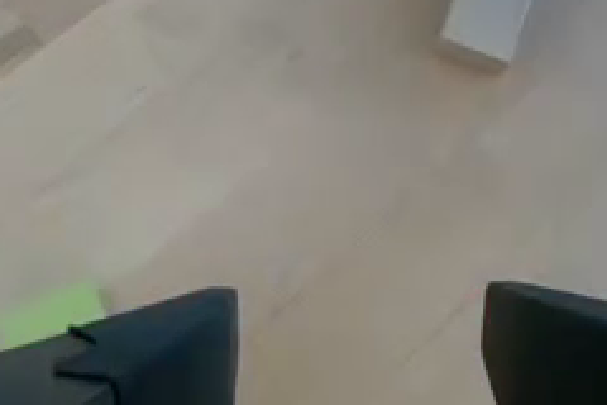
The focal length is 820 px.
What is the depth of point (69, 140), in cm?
32.3
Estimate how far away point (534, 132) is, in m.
0.34
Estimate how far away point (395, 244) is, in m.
0.33
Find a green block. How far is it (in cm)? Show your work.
Position in the image: (46, 312)
Edge pixels: (1, 331), (100, 298)
Size in pixels = √((100 - 1)² + (331 - 298)²) = 104 px
True size ≈ 3.8 cm
Distance from the camera = focal length · true size / size in pixels = 820 · 3.8 / 104 = 30.0 cm
